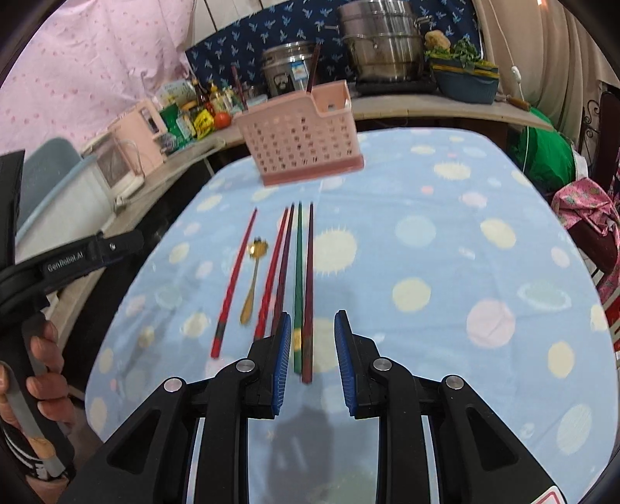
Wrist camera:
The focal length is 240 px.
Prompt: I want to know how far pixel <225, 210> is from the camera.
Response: 403 millimeters

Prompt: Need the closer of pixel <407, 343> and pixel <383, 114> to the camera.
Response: pixel <407, 343>

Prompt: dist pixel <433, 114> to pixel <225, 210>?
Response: 541 millimeters

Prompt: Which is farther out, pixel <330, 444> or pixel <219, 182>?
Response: pixel <219, 182>

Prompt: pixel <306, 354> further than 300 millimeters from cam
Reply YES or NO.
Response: NO

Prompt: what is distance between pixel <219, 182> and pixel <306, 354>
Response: 472 millimeters

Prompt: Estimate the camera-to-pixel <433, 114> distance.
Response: 466 millimeters

